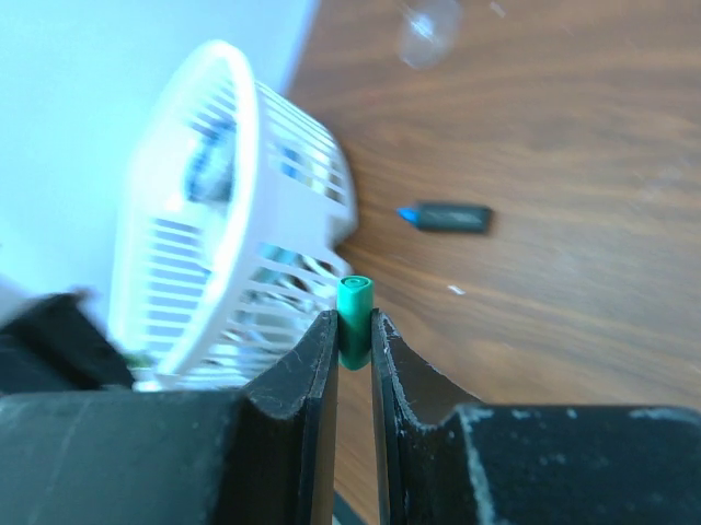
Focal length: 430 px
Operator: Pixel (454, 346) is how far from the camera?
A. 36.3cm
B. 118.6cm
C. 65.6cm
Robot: A
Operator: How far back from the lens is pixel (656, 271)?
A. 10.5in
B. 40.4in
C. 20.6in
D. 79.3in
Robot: A
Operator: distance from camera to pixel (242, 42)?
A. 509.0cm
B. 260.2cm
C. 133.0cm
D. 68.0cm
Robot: D
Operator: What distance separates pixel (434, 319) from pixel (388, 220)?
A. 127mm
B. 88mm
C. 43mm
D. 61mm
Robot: A
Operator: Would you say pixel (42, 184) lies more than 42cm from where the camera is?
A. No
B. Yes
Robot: B
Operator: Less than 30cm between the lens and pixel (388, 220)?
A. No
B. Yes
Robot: A
